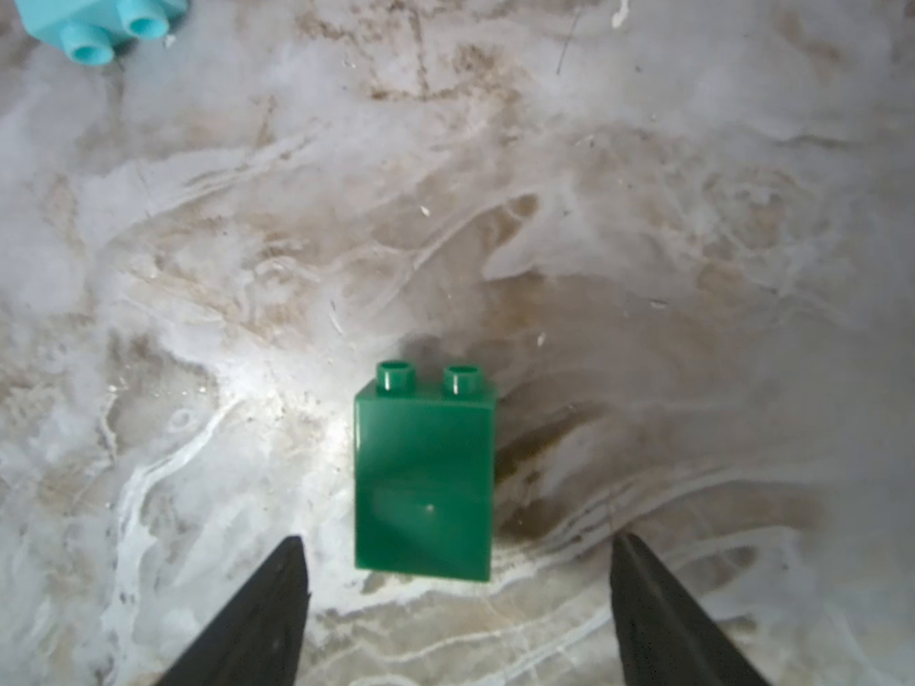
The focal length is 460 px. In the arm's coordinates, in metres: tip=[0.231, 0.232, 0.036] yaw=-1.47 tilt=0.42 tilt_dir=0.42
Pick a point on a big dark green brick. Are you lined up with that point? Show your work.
Big dark green brick: pixel (423, 429)
Where the gripper would land: (468, 544)
Offset right in the image: about -0.010 m
Offset up in the image: about 0.024 m
Image right, in the arm's axes = (cos(yaw), sin(yaw)) = (cos(-1.47), sin(-1.47)) = (0.101, -0.995)
Image up, in the arm's axes = (-sin(yaw), cos(yaw)) = (0.995, 0.101)
Move = offset right * image right + offset up * image up = -0.010 * (0.101, -0.995) + 0.024 * (0.995, 0.101) = (0.023, 0.012) m
Target = tip + move = (0.231, 0.232) + (0.023, 0.012) = (0.254, 0.244) m
Length of the move = sqrt(0.023^2 + 0.012^2) = 0.026 m
Lined up (within 0.02 m)? 0.026 >= 0.02, so no
